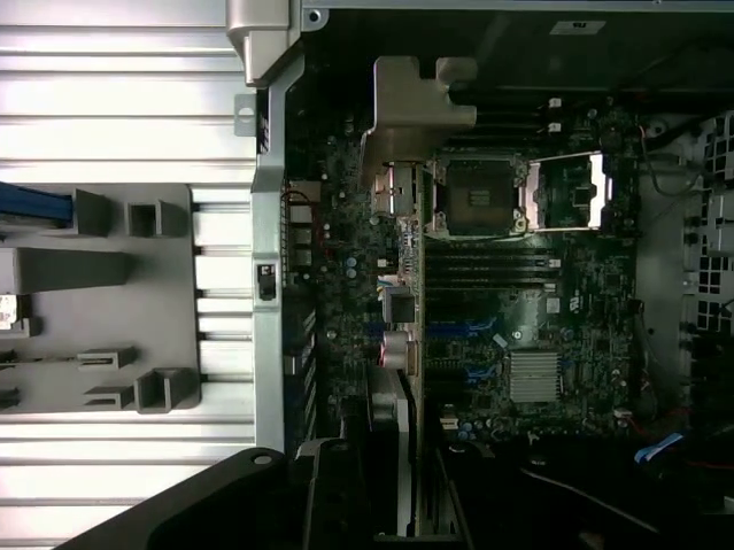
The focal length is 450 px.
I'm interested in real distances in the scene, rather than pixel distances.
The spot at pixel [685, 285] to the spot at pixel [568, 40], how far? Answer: Roughly 25.6 centimeters in a straight line.
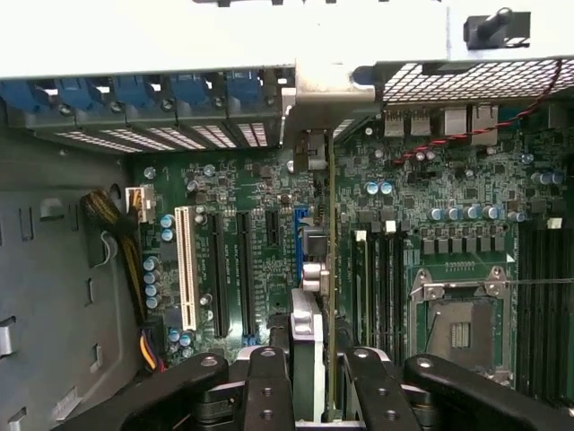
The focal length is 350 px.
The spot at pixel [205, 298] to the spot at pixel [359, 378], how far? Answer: Roughly 17.3 centimeters in a straight line.
